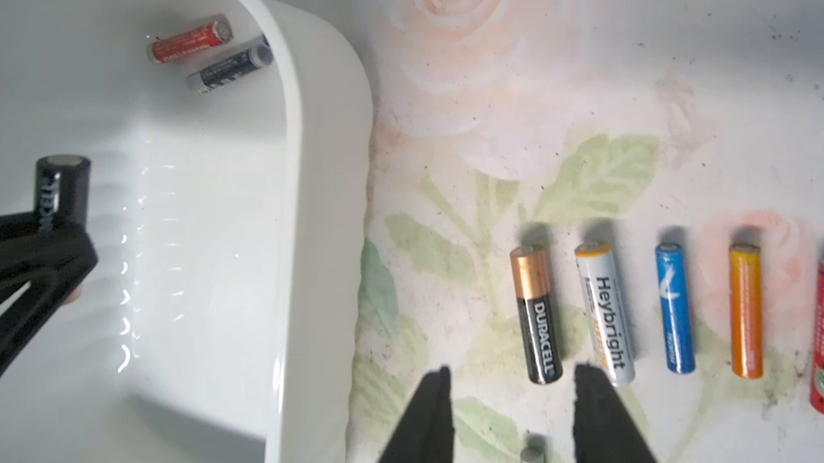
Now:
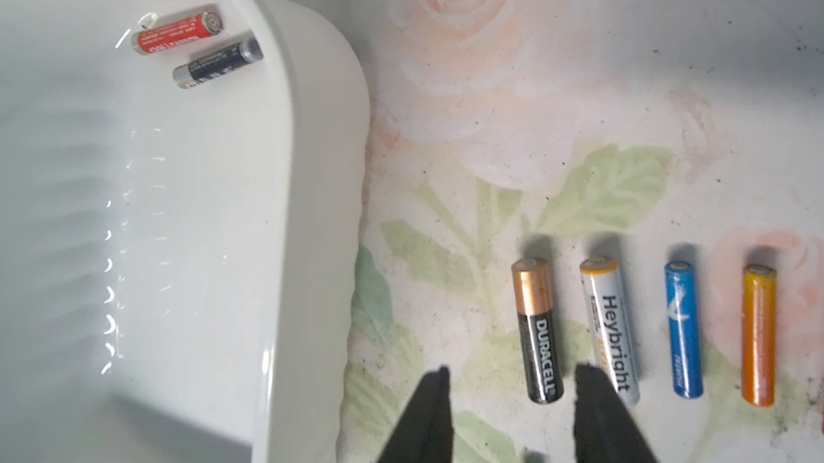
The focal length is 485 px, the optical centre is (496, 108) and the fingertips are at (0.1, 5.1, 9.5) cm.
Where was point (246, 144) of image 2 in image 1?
[257, 147]
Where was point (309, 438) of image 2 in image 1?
[319, 429]
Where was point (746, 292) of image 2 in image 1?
[733, 270]
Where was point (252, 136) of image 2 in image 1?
[262, 139]
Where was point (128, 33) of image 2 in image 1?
[144, 44]
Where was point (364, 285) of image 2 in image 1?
[370, 278]
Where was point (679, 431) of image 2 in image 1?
[674, 408]
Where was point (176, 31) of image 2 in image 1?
[188, 40]
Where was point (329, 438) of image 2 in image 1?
[339, 428]
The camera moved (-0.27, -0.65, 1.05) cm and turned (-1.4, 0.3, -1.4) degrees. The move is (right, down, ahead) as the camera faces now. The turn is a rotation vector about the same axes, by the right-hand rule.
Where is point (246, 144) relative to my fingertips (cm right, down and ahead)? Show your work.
Match in image 1: (257, 147)
Lens distortion: small
With the camera's turn undone = (257, 147) rotated by (1.4, -0.3, 1.4) degrees = (253, 129)
Parallax in y = 129 - 144 = -15 px
Pixels from centre = 129 - 108 = 21 px
Depth = (focal length * move down - pixels from centre * move ahead) / parallax = (485 * (-0.65) - 21 * 1.05) / (-15) = (-315.25 - 22.05) / (-15) = -337.3 / (-15) = 22.5 cm
Right of the camera = (x - centre x) * depth / focal length = (246 - 496) * 22.5 / 485 = -11.6 cm
Down from the camera = (y - centre y) * depth / focal length = (144 - 108) * 22.5 / 485 = 1.7 cm
Offset = (right, down, depth) - fingertips = (-11.6, 1.7, 22.5) - (0.1, 5.1, 9.5) = (-11.7, -3.4, 13.0) cm
Between the fingers? no
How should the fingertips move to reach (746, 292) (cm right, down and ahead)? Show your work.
Match in image 1: (733, 270)
Lens distortion: small
With the camera's turn undone = (733, 270) rotated by (1.4, -0.3, 1.4) degrees = (724, 262)
Parallax in y = 262 - 292 = -30 px
Pixels from centre = 262 - 108 = 154 px
Depth = (focal length * move down - pixels from centre * move ahead) / parallax = (485 * (-0.65) - 154 * 1.05) / (-30) = (-315.25 - 161.7) / (-30) = -476.95 / (-30) = 15.9 cm
Right of the camera ~ 8.2 cm
Down from the camera ~ 5.6 cm
Offset = (right, down, depth) - fingertips = (8.2, 5.6, 15.9) - (0.1, 5.1, 9.5) = (8.1, 0.5, 6.4) cm
Between the fingers? no
